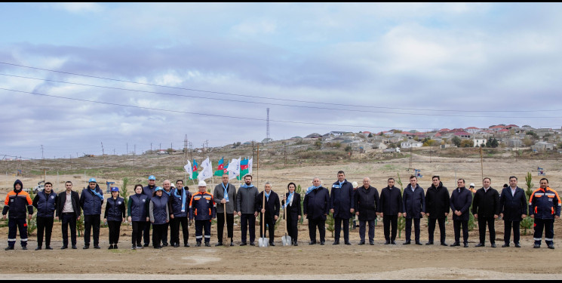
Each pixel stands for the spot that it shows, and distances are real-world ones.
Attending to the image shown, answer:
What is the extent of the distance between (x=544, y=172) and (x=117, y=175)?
40.7m

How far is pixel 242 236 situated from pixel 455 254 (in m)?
5.36

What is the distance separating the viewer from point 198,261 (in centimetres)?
1079

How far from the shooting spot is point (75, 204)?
12719 millimetres

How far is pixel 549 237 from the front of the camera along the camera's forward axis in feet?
40.4

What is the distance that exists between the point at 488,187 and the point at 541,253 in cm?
209

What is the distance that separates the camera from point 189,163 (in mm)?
18141

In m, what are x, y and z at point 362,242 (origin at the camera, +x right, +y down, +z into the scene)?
(2.17, 2.69, 13.39)

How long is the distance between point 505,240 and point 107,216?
1006 cm

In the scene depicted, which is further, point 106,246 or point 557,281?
point 106,246

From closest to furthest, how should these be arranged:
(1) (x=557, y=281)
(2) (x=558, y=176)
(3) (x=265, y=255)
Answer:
(1) (x=557, y=281) < (3) (x=265, y=255) < (2) (x=558, y=176)

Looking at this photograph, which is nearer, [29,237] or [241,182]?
[29,237]

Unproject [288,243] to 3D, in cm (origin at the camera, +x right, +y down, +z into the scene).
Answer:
(20, 271, 1341)

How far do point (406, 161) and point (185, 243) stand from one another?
4201cm

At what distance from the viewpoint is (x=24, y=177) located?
5216cm

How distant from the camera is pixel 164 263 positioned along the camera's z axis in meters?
10.4

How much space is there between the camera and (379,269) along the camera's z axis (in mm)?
9656

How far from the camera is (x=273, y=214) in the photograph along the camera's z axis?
13438 mm

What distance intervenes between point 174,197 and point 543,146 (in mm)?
71266

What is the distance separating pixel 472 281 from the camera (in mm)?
8398

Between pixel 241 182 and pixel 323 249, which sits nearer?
pixel 323 249

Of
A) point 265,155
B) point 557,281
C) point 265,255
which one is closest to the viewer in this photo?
point 557,281

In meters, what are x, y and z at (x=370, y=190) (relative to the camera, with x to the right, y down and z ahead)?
(2.38, 1.31, 13.48)
